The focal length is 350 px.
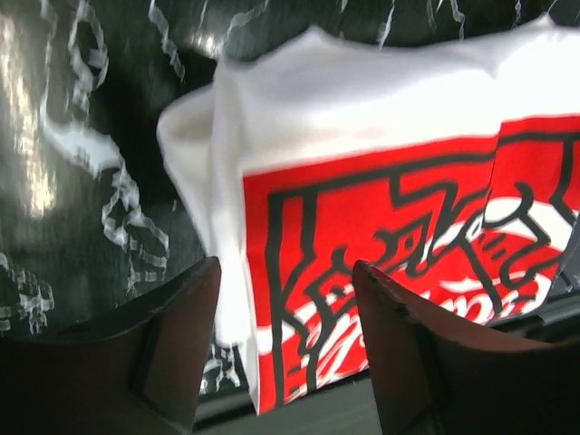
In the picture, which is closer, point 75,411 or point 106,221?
point 75,411

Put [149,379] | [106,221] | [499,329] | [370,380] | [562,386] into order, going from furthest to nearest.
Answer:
1. [499,329]
2. [370,380]
3. [106,221]
4. [149,379]
5. [562,386]

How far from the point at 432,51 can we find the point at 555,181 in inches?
5.48

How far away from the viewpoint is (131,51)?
5.20 inches

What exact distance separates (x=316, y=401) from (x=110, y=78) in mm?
291

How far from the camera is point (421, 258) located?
22.6 cm

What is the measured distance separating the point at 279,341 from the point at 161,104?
0.147 m

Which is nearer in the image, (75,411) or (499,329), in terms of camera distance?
(75,411)

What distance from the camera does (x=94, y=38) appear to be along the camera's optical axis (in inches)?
4.95

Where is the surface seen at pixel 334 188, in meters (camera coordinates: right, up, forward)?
(0.020, 0.015, 0.165)

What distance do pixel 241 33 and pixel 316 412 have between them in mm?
309

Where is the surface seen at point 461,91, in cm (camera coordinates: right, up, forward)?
(7.9, 6.0, 16.2)

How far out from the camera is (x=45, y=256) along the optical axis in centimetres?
15.6

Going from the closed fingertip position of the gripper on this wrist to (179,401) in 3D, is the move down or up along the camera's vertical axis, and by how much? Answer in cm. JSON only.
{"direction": "down", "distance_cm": 3.2}

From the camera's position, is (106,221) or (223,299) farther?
(223,299)

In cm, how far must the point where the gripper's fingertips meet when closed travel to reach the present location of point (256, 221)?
2.7

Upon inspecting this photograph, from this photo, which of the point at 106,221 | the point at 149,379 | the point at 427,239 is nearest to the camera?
the point at 149,379

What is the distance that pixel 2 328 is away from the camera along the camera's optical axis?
164mm

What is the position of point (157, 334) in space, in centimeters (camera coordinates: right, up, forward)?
(-3.1, -2.6, 8.1)

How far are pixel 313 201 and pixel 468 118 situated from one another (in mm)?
89

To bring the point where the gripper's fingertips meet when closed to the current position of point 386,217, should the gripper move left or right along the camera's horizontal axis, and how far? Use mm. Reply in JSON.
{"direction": "right", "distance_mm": 53}

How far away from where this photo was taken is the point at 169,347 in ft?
0.294

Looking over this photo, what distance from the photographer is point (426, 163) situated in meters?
0.182

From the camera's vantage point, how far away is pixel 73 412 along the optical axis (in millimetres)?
56

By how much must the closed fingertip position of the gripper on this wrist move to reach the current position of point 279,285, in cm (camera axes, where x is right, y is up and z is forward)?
(-0.5, -1.7, 4.6)

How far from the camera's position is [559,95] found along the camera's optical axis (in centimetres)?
20.9

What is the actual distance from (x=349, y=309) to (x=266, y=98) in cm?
15.1
